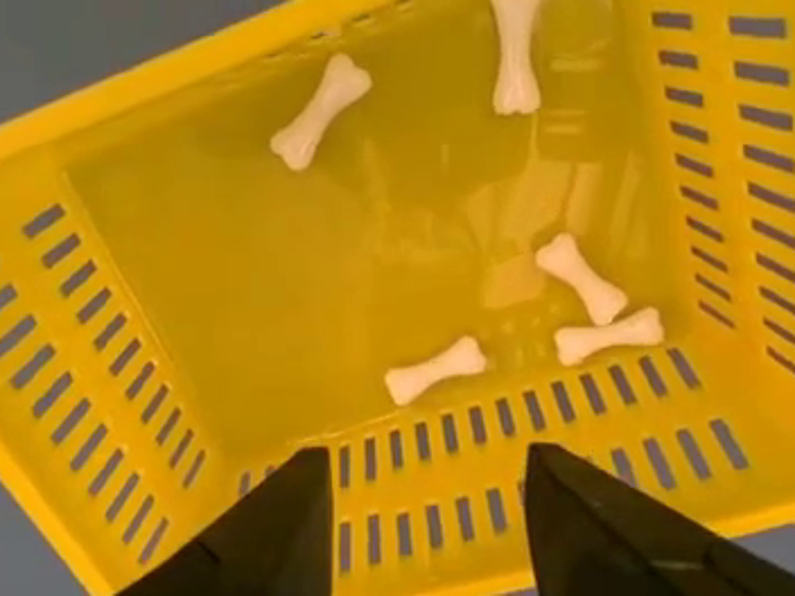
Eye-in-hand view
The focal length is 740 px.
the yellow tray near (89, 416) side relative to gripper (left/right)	left
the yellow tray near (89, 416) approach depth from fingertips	0.049 m
